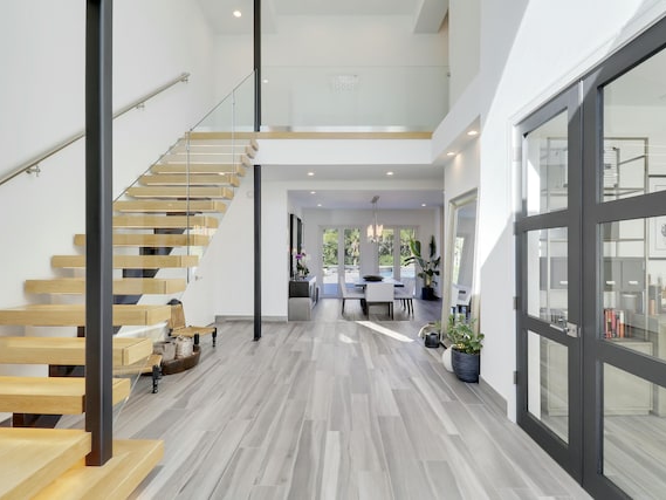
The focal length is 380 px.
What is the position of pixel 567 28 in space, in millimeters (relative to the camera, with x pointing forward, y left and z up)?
(2407, -1479, 1398)

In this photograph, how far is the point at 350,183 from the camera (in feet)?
24.9

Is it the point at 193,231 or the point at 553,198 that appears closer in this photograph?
the point at 553,198

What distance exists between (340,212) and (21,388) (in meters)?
10.5

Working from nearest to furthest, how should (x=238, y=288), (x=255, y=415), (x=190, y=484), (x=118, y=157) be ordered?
(x=190, y=484) → (x=255, y=415) → (x=118, y=157) → (x=238, y=288)

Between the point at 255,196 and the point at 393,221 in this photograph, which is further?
the point at 393,221

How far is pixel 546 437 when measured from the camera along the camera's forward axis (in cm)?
260

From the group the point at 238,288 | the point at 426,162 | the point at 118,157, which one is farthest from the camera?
the point at 238,288

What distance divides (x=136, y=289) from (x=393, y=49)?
23.9 ft

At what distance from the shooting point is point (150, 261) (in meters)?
3.31

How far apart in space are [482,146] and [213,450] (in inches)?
138

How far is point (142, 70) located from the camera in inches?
201

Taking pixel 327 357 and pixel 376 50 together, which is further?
pixel 376 50

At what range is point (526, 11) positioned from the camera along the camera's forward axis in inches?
115

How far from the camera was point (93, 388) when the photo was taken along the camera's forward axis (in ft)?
6.67

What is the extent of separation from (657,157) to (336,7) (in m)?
7.59

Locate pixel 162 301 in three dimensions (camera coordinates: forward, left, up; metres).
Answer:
(5.28, 2.35, -0.71)

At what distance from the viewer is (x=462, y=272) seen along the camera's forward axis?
5.32 meters

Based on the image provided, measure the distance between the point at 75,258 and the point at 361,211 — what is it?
961cm

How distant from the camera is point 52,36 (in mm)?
3410

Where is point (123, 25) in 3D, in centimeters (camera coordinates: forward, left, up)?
(467, 255, 274)

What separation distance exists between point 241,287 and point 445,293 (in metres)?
3.81

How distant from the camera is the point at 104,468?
2043 mm
